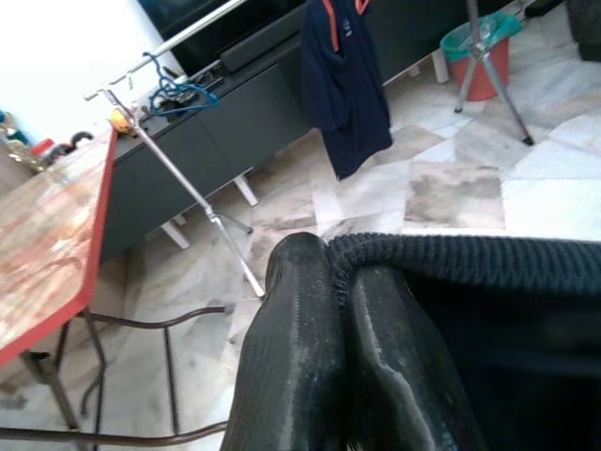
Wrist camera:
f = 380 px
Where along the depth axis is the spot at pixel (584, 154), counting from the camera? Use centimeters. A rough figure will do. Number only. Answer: 112
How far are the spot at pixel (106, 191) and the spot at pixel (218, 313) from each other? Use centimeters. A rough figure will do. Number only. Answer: 67
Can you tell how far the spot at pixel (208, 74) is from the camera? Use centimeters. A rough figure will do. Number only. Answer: 160
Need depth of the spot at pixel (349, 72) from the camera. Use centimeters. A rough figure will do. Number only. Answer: 116
